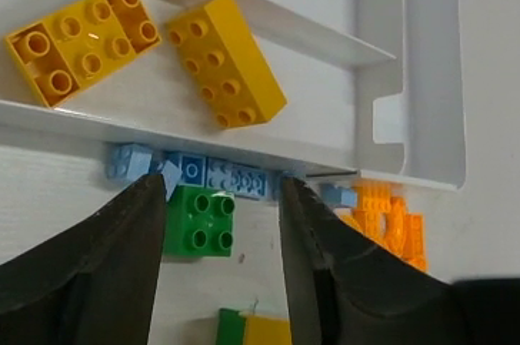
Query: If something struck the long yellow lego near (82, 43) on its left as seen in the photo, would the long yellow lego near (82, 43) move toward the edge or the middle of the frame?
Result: the middle
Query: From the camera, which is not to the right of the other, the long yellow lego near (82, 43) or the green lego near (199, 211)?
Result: the long yellow lego
